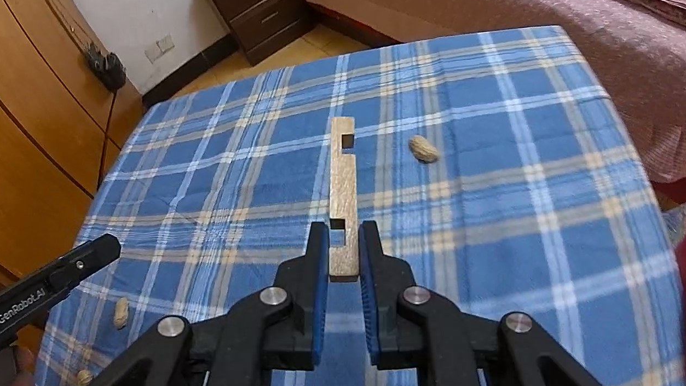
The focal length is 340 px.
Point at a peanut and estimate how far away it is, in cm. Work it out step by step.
Location: (425, 148)
Opposite edges: (410, 137), (435, 162)
Size in the image = sqrt((435 - 410)^2 + (162 - 137)^2) = 35 px
True size ≈ 2.6 cm
Distance from the camera = focal length * true size / size in the image = 340 * 2.6 / 35 = 25.3 cm
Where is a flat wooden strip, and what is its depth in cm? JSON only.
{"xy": [344, 183], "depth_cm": 14.0}
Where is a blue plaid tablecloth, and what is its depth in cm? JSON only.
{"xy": [504, 205], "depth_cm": 19.0}
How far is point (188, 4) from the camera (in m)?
1.651
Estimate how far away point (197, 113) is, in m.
0.395
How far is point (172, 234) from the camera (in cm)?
27.0
